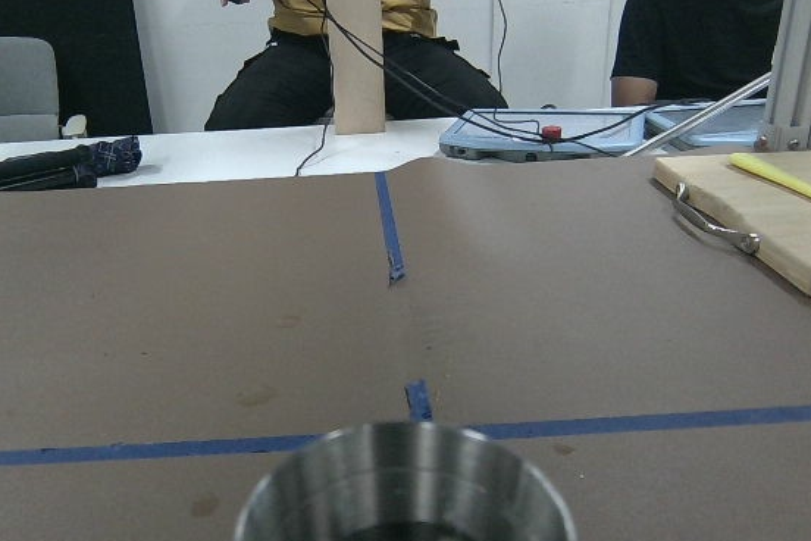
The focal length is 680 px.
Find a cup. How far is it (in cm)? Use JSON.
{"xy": [403, 518], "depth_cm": 23.3}
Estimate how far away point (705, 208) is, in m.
0.503
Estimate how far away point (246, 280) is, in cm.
45.4
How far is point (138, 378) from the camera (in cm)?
35.2
